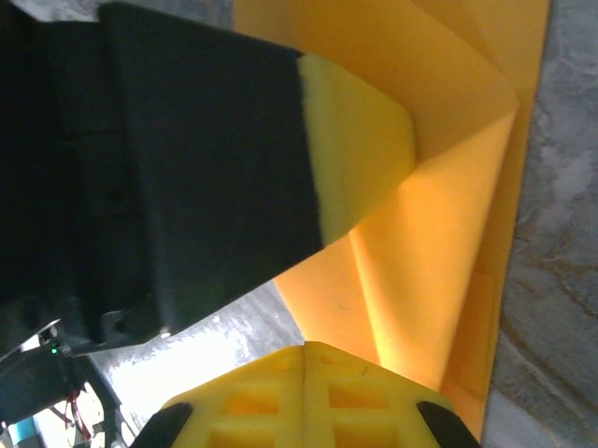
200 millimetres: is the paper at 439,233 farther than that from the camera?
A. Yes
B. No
B. No
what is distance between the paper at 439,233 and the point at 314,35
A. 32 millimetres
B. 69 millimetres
B. 69 millimetres
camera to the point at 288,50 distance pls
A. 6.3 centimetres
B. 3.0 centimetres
A. 6.3 centimetres
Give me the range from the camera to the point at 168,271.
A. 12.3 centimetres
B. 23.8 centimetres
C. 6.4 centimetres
C. 6.4 centimetres
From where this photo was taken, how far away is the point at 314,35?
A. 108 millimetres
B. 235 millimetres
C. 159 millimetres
A. 108 millimetres
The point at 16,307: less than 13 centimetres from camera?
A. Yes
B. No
A. Yes
